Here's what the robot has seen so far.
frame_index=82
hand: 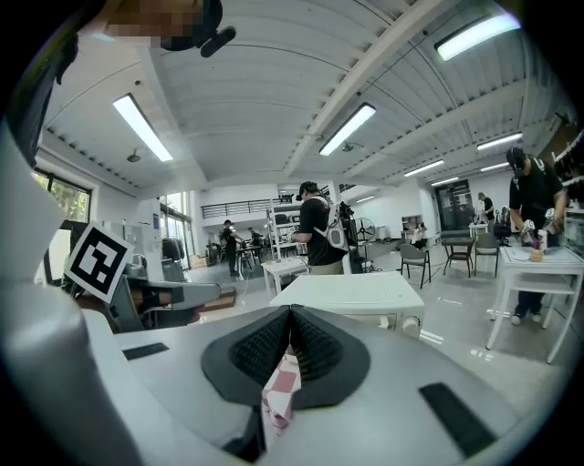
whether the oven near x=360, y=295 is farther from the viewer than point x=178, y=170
No

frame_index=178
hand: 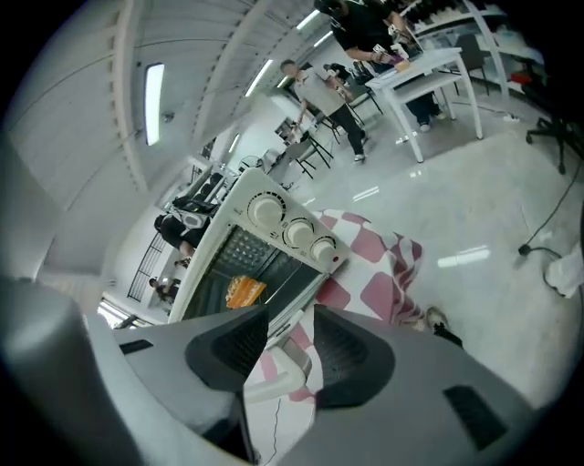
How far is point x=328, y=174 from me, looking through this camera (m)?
2.27

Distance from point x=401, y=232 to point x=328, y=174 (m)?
1.73

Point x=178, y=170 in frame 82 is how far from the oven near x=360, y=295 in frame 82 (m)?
3.48

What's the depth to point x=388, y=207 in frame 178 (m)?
1.08

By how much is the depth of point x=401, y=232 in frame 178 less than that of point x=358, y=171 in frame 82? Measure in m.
2.65

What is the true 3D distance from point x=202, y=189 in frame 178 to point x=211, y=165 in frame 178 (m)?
0.78

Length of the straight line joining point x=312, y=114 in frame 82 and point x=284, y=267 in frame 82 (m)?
2.31

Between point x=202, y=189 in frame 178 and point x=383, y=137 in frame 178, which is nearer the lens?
point x=383, y=137 in frame 178

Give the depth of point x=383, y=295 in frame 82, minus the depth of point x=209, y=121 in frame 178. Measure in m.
-2.47

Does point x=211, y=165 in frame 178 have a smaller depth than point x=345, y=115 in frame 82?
No

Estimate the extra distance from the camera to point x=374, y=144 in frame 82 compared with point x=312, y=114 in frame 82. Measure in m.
0.79

